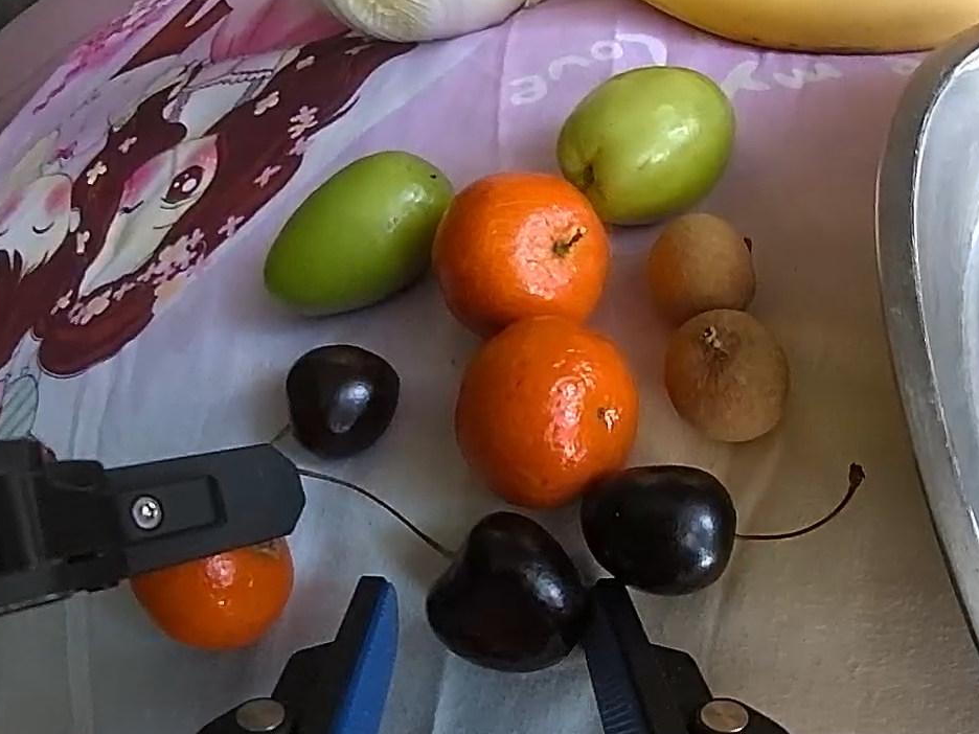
Please check if the lone cherry at 342,400's width goes beyond 4 cm.
no

Quick one: depth of the dark cherry at 506,591? Tell me briefly.
The camera is 10.7 cm from the dark cherry at 506,591.

Which one is more distant from the lens: the steel plate at 933,275 or the lone cherry at 342,400? Tell me briefly.
The more distant is the lone cherry.

